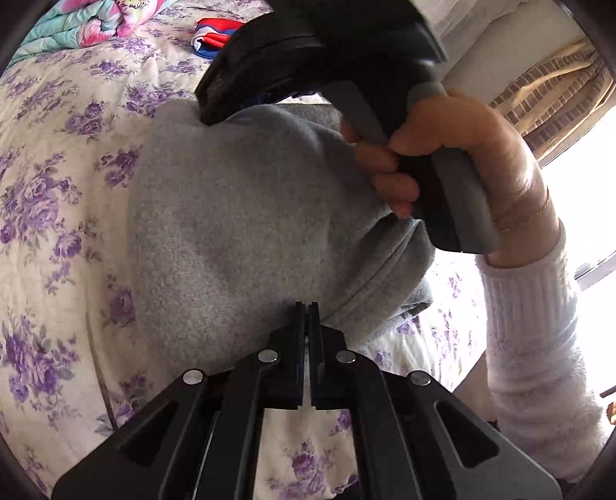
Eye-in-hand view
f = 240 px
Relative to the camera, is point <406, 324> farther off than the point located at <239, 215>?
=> yes
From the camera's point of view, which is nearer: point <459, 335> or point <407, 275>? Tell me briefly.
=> Should be point <407, 275>.
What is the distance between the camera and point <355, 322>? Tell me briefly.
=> Point <355, 322> sits about 14.4 centimetres away.
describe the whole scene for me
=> A folded grey garment lies on a cream sheet with purple flowers, with a black gripper pointing at it from the bottom of the view. A person's hand in a pale fuzzy sleeve holds a black and grey handheld device above the cloth. Other colorful fabrics sit near the top left, and a woven basket is at the upper right.
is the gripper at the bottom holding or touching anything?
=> Its tips are at the lower edge of the grey cloth, but it's not clear whether they're touching or gripping it.
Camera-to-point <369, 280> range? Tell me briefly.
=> Around 14.7 centimetres.
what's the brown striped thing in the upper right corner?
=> Looks like a woven basket
